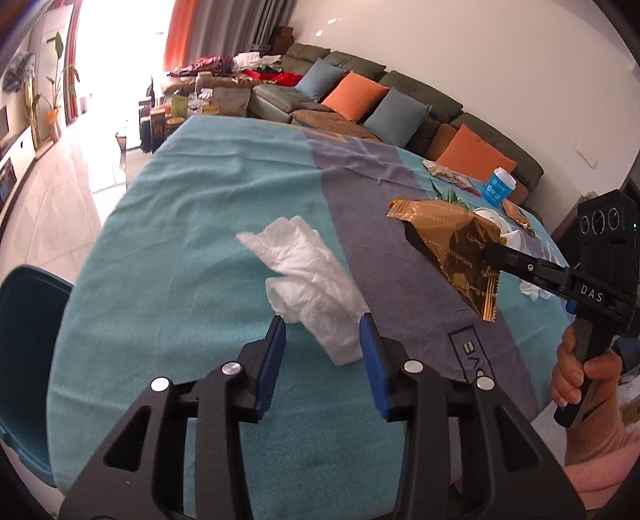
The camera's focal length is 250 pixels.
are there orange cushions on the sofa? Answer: Yes, there are
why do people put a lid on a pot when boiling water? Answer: It traps heat, so it boils faster
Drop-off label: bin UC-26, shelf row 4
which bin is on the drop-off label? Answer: UC-26
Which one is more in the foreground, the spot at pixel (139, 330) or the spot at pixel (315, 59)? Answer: The spot at pixel (139, 330) is the nearer one.
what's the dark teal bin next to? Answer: The cloth-covered table
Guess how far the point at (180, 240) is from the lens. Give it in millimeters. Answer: 145 mm or so.
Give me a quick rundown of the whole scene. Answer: It's a living room seen over a table with a teal and purple cloth, with crumpled tissue and a few other bits of litter on it. A hand at the right holds a black gripper that has a shiny brown wrapper, and another pair of dark jaws is in the foreground. Behind the table there's a sofa with orange and blue-grey cushions, and bright light comes in at the far end.
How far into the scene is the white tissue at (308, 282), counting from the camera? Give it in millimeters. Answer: Close to 139 mm.
